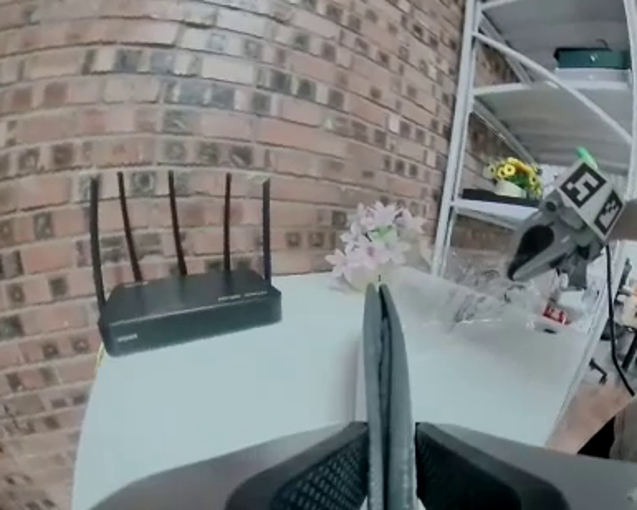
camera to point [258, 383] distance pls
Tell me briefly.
In this image, the depth of point [258, 383] is roughly 0.248 m.

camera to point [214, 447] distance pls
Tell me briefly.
In this image, the depth of point [214, 447] is roughly 0.165 m.

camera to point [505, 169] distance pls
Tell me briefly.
In this image, the depth of point [505, 169] is roughly 0.685 m.

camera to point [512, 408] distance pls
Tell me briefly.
In this image, the depth of point [512, 408] is roughly 0.181 m.

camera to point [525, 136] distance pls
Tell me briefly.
In this image, the depth of point [525, 136] is roughly 0.913 m.

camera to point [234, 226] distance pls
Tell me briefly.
In this image, the depth of point [234, 226] is roughly 0.569 m.

